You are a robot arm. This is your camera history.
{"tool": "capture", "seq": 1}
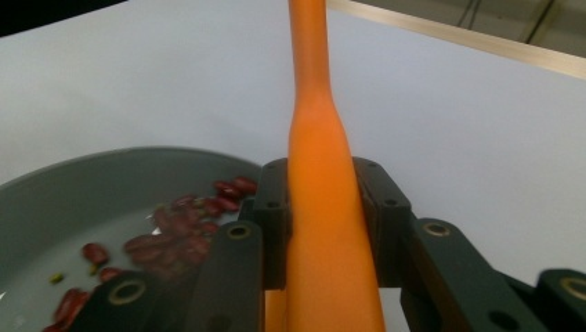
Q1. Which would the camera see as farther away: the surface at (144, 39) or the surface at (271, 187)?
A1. The surface at (144, 39).

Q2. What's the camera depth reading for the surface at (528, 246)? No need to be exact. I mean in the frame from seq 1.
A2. 0.15 m.

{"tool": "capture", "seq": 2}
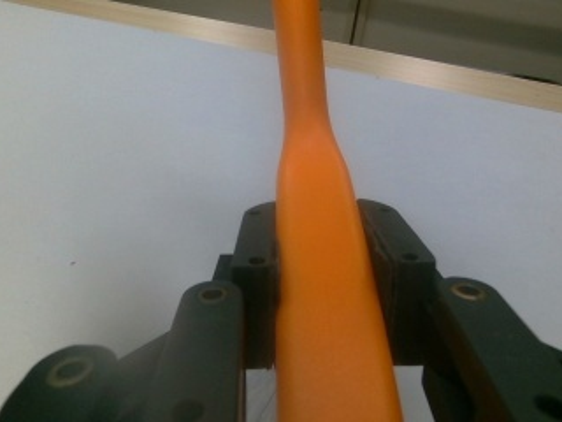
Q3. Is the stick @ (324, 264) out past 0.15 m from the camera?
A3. Nope.

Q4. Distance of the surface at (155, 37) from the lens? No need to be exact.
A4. 0.33 m.

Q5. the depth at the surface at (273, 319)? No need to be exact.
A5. 0.08 m.

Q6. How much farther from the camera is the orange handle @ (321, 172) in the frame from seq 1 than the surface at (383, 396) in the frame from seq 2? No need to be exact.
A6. 0.03 m.

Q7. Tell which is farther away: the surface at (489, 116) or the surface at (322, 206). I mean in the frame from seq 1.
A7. The surface at (489, 116).

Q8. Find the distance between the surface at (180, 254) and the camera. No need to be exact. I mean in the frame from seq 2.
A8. 0.17 m.

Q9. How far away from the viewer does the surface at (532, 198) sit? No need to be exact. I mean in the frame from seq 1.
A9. 0.17 m.

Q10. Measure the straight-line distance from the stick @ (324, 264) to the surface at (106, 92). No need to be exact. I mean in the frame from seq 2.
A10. 0.24 m.

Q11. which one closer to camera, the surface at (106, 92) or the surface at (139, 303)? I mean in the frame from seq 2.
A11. The surface at (139, 303).

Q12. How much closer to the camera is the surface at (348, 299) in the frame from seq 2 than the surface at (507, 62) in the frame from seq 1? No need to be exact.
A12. 0.20 m.

